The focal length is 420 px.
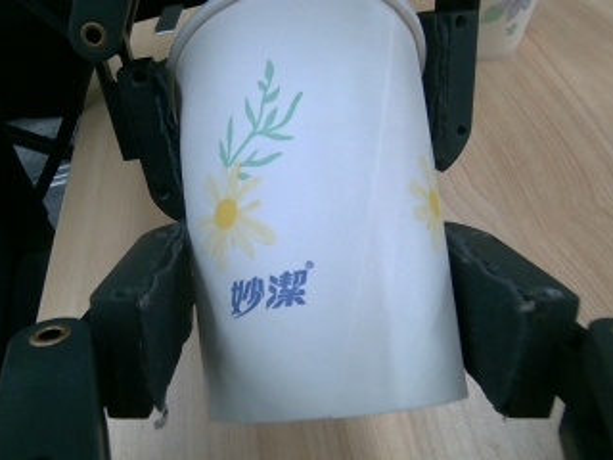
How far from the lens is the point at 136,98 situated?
0.092 metres

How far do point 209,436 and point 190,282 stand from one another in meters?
0.120

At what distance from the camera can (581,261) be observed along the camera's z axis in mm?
203

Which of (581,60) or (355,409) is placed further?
(581,60)

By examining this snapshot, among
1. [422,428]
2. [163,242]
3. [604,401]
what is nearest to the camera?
[604,401]

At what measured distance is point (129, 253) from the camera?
0.079 metres

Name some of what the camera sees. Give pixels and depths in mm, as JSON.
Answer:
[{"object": "cup", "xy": [315, 221], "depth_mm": 70}]

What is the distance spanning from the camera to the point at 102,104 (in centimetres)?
33.3

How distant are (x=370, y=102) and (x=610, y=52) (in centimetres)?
30.0

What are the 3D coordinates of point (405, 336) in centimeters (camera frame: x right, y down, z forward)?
(1.6, 1.8, 7.1)

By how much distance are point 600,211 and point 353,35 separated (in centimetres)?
20.1

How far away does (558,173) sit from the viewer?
0.235 metres

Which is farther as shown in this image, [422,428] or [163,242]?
[422,428]

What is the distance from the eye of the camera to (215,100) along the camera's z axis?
0.077 m

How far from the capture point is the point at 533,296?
0.066 meters

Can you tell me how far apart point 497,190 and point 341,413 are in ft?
0.653

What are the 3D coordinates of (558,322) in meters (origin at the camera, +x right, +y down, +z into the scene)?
(0.039, 0.014, 0.066)

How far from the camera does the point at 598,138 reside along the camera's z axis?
24.6 cm
